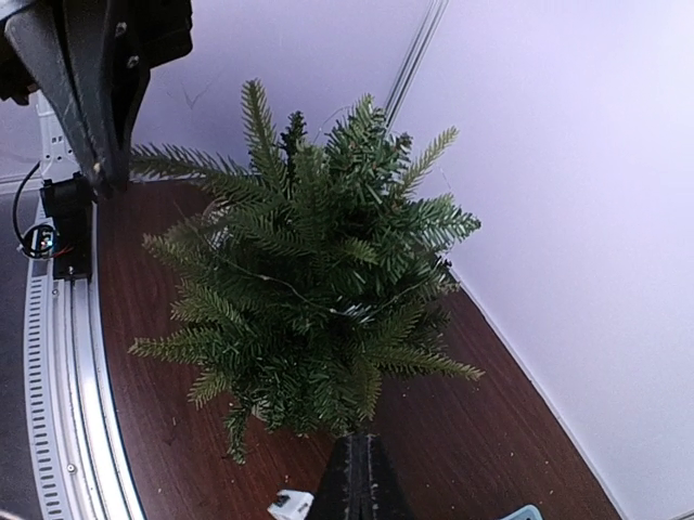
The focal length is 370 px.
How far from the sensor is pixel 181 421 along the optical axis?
15.94 inches

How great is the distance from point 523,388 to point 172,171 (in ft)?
2.337

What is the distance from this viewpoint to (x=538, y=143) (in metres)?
0.635

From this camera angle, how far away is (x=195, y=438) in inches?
15.63

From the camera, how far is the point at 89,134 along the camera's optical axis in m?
0.096

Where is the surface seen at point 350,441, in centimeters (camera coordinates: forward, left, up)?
(8.6, 0.0, -4.7)

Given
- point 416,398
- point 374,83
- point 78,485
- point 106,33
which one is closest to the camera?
point 106,33

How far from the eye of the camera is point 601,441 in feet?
1.826

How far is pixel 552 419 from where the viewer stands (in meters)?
0.610

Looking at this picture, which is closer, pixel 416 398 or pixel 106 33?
pixel 106 33

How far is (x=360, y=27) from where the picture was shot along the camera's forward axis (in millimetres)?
731

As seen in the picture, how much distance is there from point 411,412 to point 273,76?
720 mm

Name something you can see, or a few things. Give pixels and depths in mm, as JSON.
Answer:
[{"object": "rail", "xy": [65, 433], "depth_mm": 323}]

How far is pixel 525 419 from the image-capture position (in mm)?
589

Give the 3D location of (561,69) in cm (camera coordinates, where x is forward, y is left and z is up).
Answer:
(56.1, -39.8, 35.7)

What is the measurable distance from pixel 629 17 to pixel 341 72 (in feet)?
2.095

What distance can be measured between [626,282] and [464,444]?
0.395m

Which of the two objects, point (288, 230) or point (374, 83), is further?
point (374, 83)
